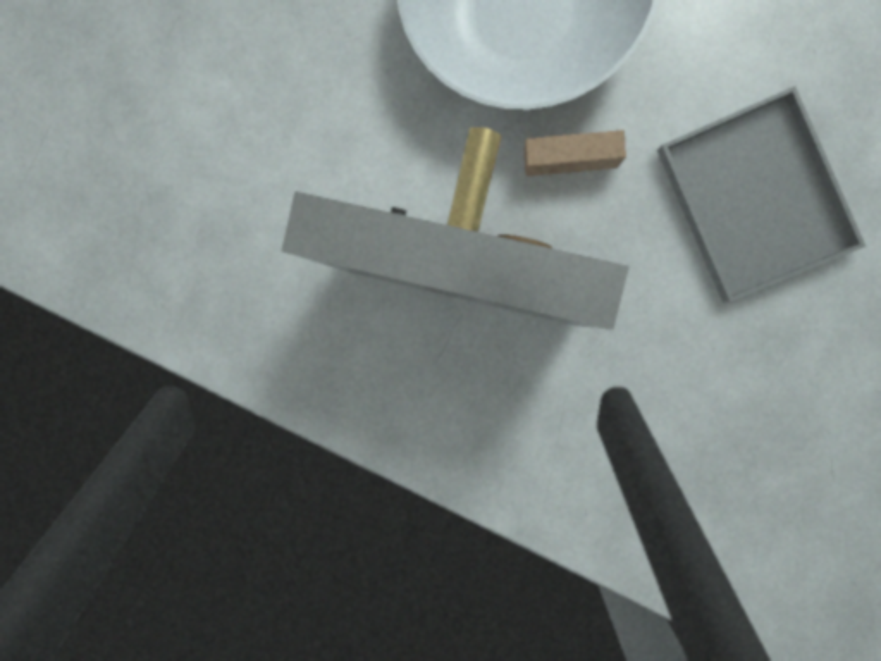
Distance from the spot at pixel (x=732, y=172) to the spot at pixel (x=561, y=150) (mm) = 120
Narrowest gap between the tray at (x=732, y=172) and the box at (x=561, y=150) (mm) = 27
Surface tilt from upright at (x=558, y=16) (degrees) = 90
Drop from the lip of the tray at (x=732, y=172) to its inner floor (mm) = 10
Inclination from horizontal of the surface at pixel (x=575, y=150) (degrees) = 0
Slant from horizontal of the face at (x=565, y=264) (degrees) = 0
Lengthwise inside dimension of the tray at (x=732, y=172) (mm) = 109
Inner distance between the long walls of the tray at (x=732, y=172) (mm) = 85
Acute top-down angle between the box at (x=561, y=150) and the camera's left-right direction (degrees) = 4
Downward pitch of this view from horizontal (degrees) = 84
